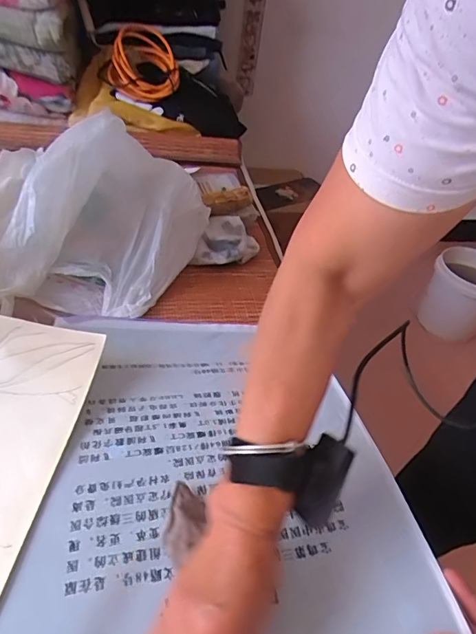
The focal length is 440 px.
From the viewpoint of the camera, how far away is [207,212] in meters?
0.76

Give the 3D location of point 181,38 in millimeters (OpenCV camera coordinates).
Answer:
(-139, -693, 1104)

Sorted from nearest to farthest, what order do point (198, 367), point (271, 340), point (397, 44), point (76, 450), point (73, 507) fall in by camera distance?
point (397, 44)
point (271, 340)
point (73, 507)
point (76, 450)
point (198, 367)

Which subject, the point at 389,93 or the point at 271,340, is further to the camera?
the point at 271,340

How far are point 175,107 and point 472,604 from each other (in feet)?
3.57

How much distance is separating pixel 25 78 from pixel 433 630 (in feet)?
3.79

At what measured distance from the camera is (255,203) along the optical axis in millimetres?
905

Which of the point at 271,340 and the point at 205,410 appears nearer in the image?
the point at 271,340

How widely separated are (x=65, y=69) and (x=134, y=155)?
490mm

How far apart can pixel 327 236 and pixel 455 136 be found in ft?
0.33

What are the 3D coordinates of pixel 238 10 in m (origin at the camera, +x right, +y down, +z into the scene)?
(0.001, -0.889, 1.290)

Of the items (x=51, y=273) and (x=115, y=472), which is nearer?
(x=115, y=472)

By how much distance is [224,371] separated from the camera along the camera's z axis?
58.0cm

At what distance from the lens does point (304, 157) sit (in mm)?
1776

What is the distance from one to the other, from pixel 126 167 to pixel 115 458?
0.43 meters

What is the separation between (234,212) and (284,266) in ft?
1.75

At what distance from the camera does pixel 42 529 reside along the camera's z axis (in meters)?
0.39

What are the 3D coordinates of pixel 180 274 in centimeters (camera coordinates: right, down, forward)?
(-9.4, -6.9, 72.7)

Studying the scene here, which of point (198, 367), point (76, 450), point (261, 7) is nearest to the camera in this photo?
point (76, 450)

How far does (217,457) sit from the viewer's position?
1.481 ft

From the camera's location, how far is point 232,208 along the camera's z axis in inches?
32.79

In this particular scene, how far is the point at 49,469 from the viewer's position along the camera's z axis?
435mm

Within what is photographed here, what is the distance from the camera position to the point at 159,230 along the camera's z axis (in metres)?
0.69
